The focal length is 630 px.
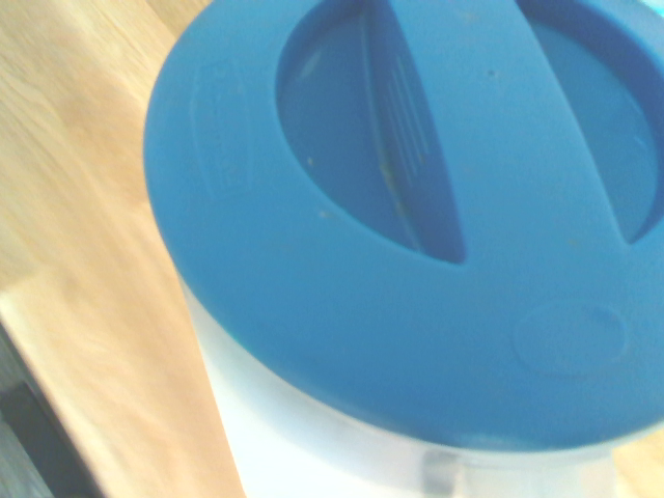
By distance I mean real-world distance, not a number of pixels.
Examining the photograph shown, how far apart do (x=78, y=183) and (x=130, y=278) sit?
78 millimetres

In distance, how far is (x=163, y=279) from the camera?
41.6 centimetres

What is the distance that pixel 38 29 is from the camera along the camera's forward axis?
464mm

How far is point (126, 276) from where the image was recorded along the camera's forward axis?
41.6cm

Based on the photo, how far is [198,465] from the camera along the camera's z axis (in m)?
0.39

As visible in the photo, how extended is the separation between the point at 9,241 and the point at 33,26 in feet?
0.54

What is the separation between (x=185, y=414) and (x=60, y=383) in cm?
8.1

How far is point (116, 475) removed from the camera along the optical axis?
0.38m

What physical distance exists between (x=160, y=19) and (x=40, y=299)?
219 mm

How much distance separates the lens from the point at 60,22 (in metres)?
0.47

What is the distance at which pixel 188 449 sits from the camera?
389 mm

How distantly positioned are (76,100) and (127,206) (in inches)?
3.54

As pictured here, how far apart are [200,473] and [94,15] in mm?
333

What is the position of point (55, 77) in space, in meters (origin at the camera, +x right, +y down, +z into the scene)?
(-0.199, -0.119, 0.454)

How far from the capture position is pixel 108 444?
0.39 metres

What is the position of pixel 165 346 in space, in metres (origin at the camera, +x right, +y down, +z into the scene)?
(-0.107, 0.066, 0.404)

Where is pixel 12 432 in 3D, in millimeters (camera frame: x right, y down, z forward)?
(-196, 116, 388)

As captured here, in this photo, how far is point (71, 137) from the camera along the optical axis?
0.44 m
